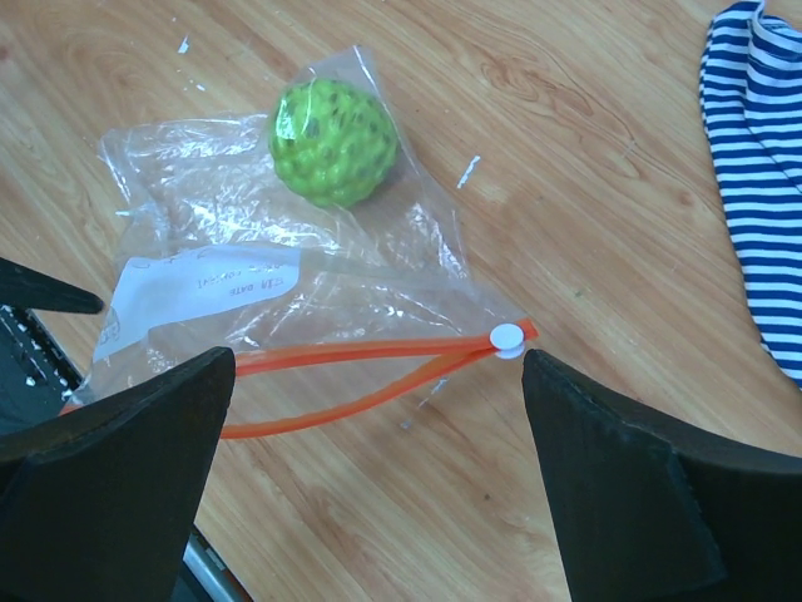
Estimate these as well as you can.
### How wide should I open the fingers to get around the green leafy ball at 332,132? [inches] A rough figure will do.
roughly 3 inches

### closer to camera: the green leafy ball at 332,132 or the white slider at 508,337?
the white slider

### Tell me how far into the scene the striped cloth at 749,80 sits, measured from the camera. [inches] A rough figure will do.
roughly 11 inches

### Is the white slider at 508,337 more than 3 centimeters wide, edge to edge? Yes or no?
no

